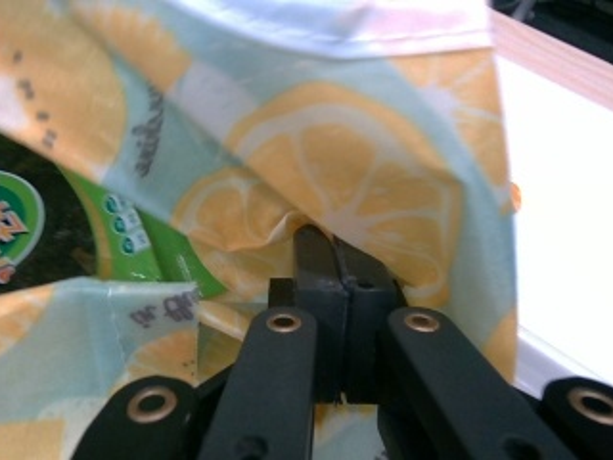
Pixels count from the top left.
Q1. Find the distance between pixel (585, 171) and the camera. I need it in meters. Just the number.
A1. 0.233

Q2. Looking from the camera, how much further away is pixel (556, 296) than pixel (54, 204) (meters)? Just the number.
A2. 0.034

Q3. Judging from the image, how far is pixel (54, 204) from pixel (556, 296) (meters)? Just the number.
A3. 0.214

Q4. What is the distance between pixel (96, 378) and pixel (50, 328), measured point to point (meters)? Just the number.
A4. 0.018

